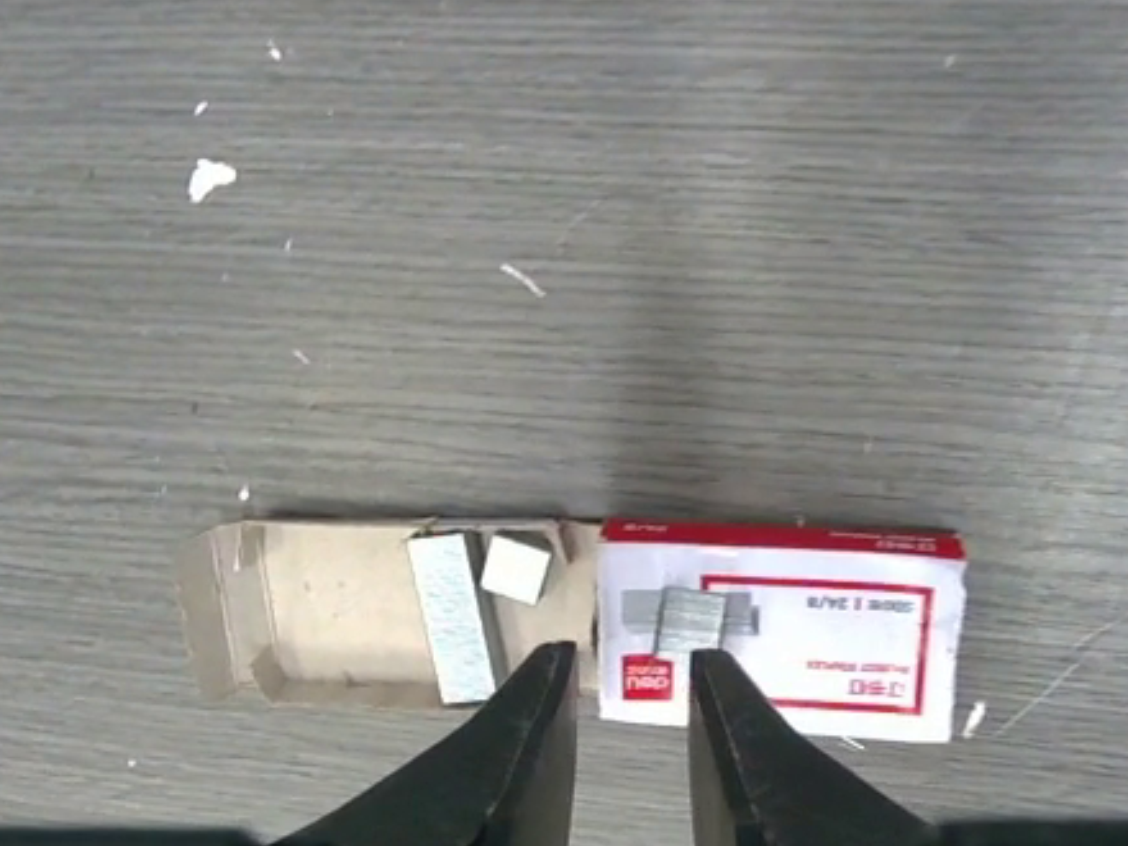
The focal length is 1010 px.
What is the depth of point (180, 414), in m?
0.21
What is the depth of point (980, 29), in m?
0.17
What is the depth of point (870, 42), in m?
0.17
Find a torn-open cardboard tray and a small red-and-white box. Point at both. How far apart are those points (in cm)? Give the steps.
Torn-open cardboard tray: at (303, 608), depth ≈ 21.8 cm
Small red-and-white box: at (844, 616), depth ≈ 18.8 cm
Offset in the image plane ≈ 11.1 cm
Depth offset = 21.8 - 18.8 = 3.0 cm
Straight-line distance = √(offset in the image plane² + depth offset²) = √(11.1² + 3.0²) = 11.5 cm
